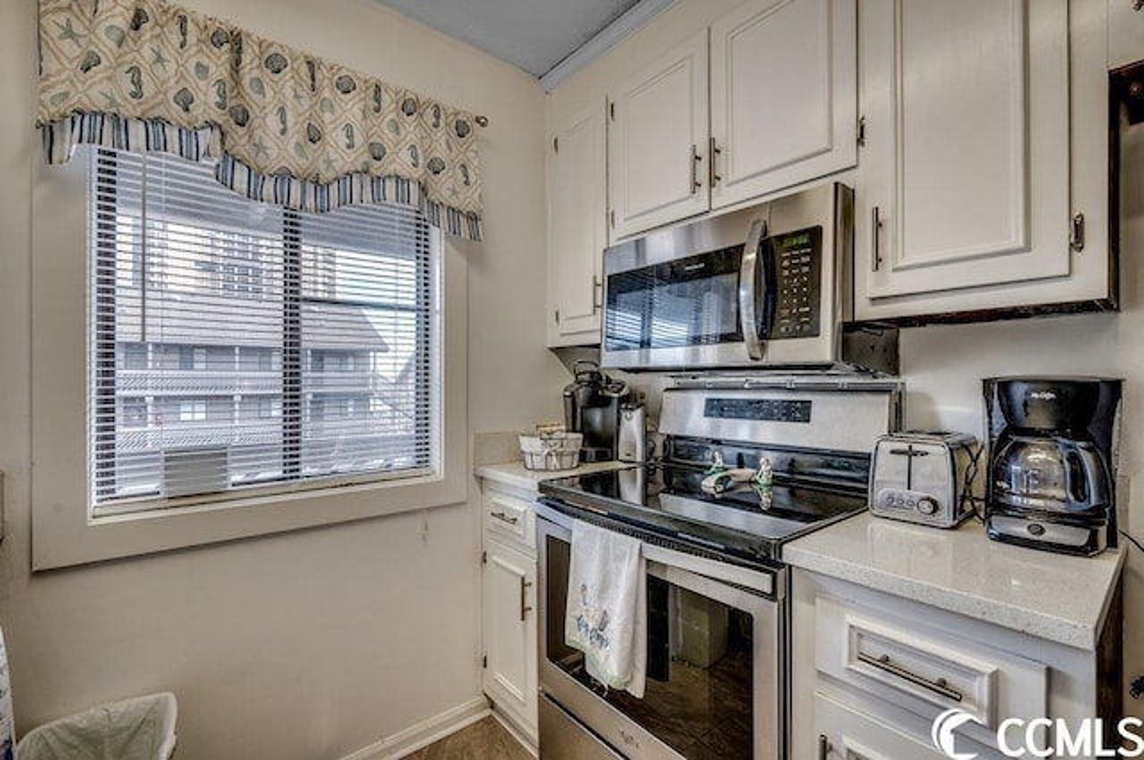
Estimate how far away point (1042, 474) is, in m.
1.05
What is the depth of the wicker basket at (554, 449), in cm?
196.7
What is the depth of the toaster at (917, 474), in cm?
121.0
